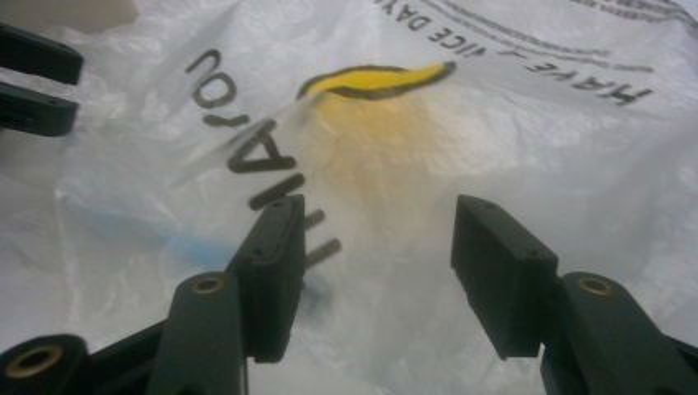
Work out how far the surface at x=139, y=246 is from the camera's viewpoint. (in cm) 21.4 centimetres
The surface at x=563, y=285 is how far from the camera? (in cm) 6.8 centimetres
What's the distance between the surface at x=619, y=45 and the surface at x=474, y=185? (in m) 0.118 metres
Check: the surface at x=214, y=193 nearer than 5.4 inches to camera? no
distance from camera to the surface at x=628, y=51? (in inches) 7.9 inches
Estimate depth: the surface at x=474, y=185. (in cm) 19.3 centimetres
